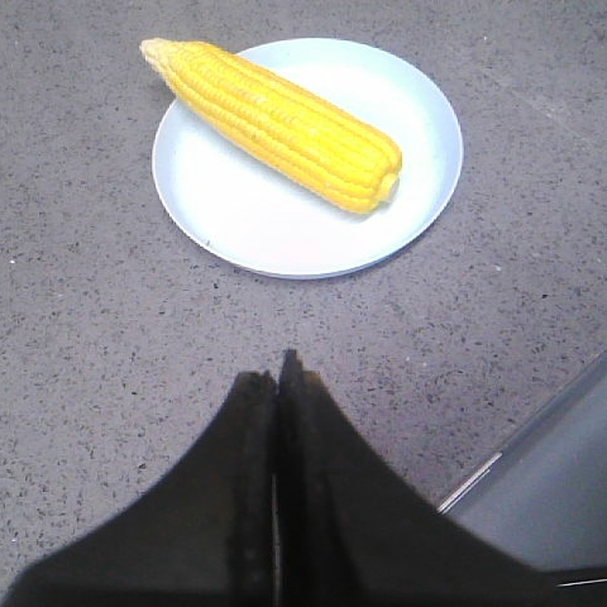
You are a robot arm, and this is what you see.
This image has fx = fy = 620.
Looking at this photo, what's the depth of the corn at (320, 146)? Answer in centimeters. Approximately 33.1 cm
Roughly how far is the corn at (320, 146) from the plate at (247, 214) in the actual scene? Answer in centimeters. Approximately 6.3 cm
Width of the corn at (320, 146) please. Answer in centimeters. Approximately 4.5 cm
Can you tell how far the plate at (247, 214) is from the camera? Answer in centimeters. Approximately 36.5 cm
